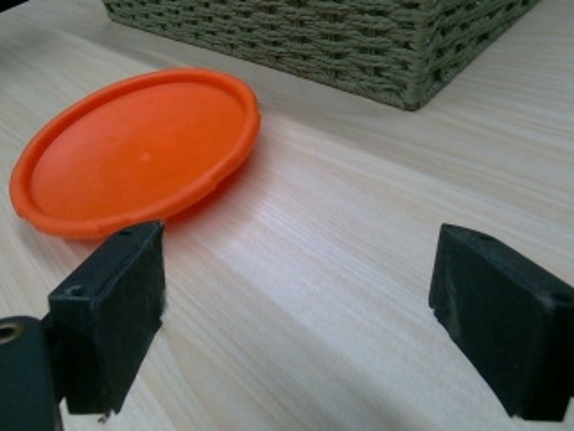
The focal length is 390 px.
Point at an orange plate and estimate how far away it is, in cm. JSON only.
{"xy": [137, 151], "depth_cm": 24.6}
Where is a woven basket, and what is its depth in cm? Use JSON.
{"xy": [384, 49], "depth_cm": 21.8}
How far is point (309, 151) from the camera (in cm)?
22.4
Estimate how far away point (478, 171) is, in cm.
19.1
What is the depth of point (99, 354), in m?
0.066
